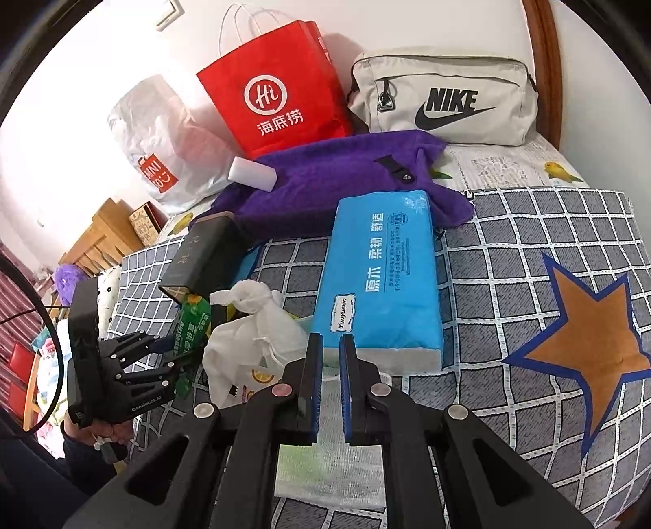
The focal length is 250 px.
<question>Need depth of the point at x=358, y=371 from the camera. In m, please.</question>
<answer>around 0.092 metres</answer>
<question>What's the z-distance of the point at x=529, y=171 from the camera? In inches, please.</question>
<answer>around 10.2 inches</answer>
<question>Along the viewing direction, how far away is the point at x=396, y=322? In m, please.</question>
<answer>around 0.149 metres</answer>
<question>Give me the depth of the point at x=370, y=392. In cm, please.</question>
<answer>around 7.9 centimetres</answer>
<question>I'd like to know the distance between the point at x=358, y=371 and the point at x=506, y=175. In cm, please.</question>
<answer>around 34.6 centimetres</answer>
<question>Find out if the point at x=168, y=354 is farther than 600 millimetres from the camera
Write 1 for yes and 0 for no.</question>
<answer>0</answer>
